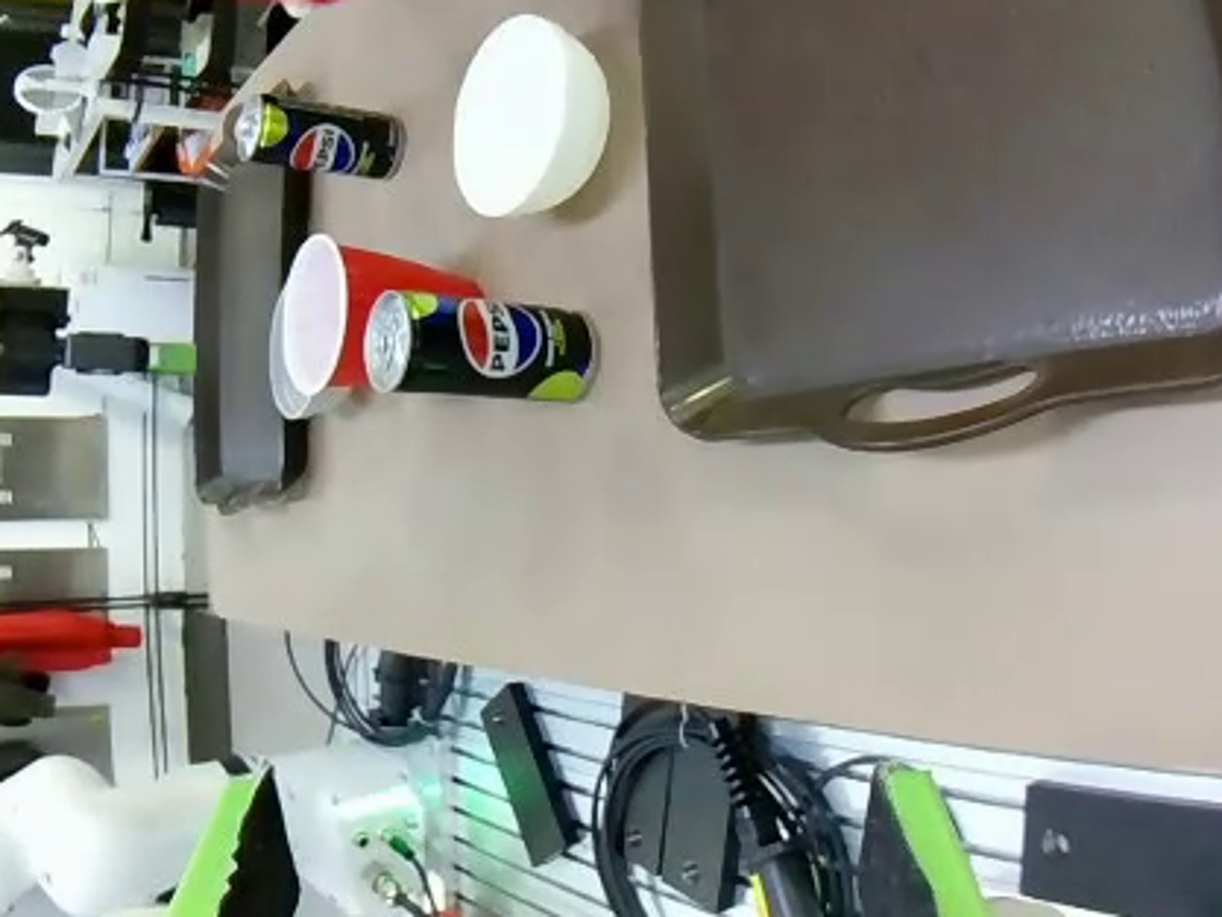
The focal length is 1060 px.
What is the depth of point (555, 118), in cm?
51.4
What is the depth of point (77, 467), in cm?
379.2
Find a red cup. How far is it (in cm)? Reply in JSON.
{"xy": [329, 294], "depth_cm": 60.8}
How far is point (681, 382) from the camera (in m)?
0.483
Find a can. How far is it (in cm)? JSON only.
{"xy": [426, 344], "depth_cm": 50.8}
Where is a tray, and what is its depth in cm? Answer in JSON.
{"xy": [953, 142], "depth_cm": 37.4}
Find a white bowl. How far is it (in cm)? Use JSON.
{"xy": [531, 104], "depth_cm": 53.4}
